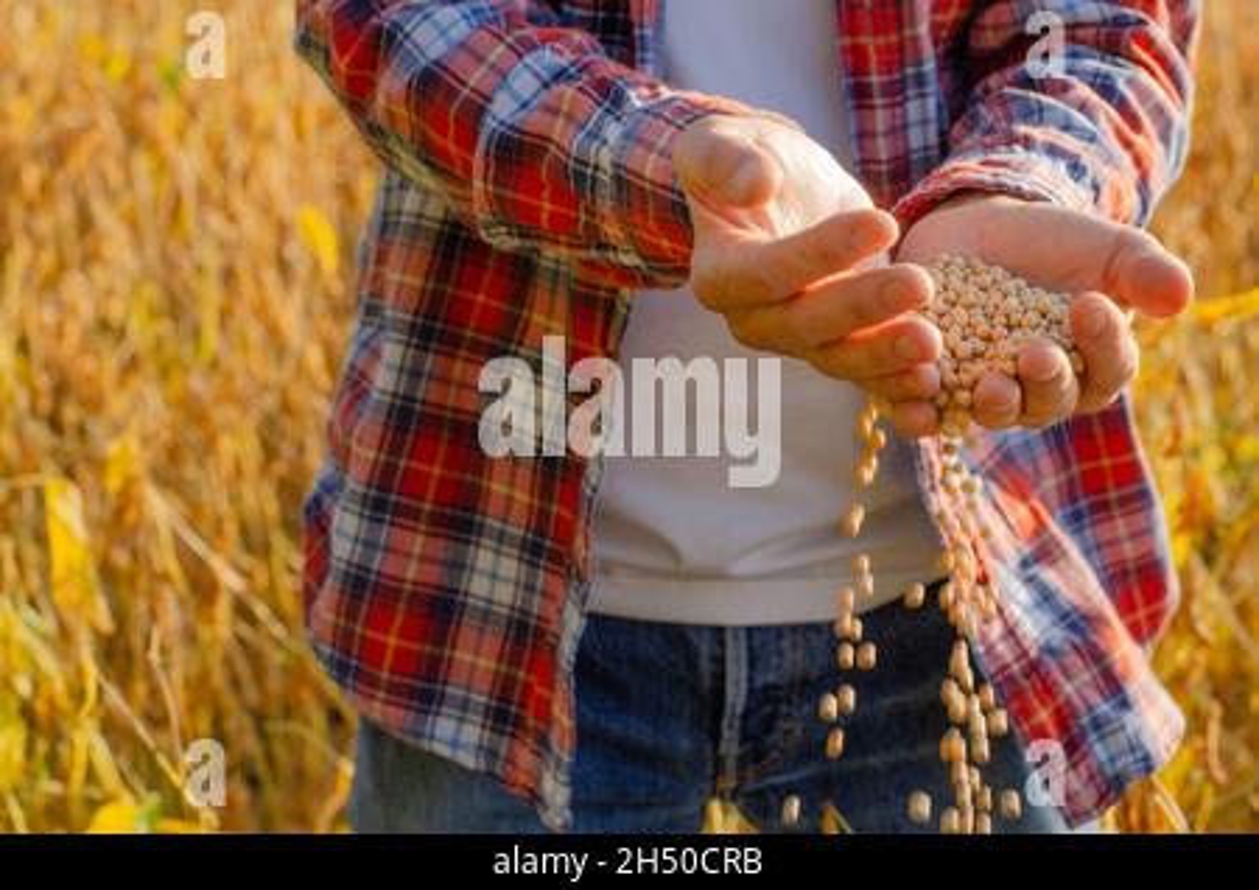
the blue jeans at (714, 737) camera depth: 2.08 m
real distance the blue jeans at (714, 737) to the spot at (1039, 6): 0.48 m
measured distance the spot at (661, 107) to the spot at (723, 354): 0.22 m
lens-to-spot at (1039, 6) distance: 2.01 m
distance from camera to the spot at (661, 107): 1.83 m
